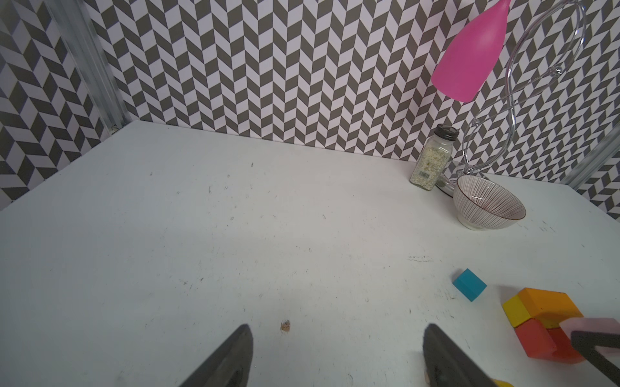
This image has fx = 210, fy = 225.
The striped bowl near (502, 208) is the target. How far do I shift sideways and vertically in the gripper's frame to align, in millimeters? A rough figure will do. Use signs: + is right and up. [309, -83]
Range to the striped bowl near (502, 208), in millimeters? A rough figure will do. 397
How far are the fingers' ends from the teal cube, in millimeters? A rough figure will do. 264
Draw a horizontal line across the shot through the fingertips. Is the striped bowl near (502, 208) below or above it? above
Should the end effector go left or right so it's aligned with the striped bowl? right
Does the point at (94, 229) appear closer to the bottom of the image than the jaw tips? no
